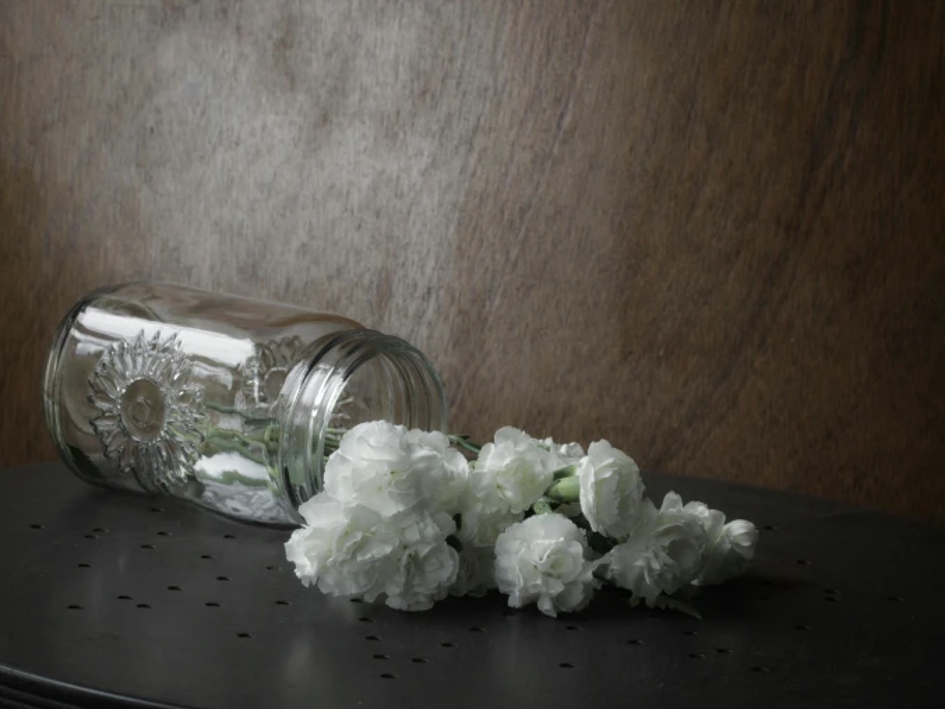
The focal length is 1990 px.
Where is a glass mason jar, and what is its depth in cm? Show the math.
Position in the image: (222, 394)
Endpoints: (43, 388), (445, 402)
Size in the image = √((445 - 43)² + (402 - 388)²) = 402 px
Real size ≈ 17.1 cm
Depth = focal length · real size / size in the image = 1990 · 17.1 / 402 = 84.6 cm
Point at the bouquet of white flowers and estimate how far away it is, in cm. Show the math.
Position in the image: (504, 522)
Endpoints: (299, 510), (755, 543)
Size in the image = √((755 - 299)² + (543 - 510)²) = 457 px
Real size ≈ 16.9 cm
Depth = focal length · real size / size in the image = 1990 · 16.9 / 457 = 73.6 cm
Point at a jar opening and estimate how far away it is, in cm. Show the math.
Position in the image: (348, 402)
Endpoints: (272, 461), (419, 351)
Size in the image = √((419 - 272)² + (461 - 351)²) = 184 px
Real size ≈ 7.4 cm
Depth = focal length · real size / size in the image = 1990 · 7.4 / 184 = 80.0 cm
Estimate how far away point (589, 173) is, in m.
1.129
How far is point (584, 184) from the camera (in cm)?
113.2
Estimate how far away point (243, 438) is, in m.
0.817
